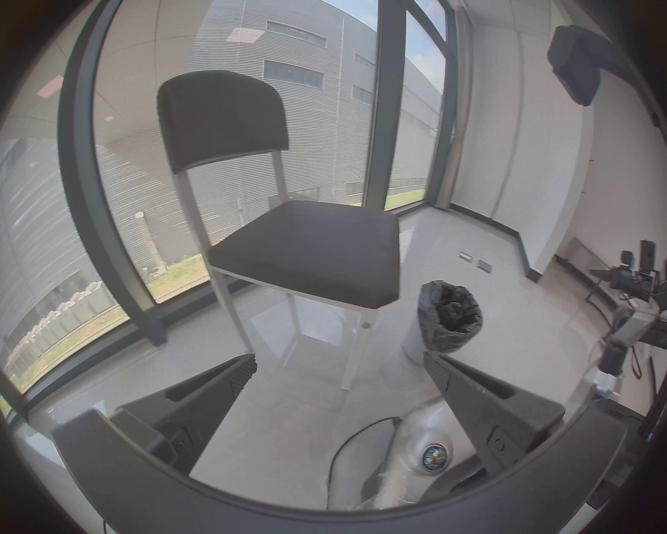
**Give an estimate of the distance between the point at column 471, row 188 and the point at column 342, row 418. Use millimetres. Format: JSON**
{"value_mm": 2927}

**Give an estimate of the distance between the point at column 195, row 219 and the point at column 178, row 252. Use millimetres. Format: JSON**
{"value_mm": 482}

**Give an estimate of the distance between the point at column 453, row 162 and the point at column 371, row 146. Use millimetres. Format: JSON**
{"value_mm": 1554}

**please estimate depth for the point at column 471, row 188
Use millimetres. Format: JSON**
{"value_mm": 2018}

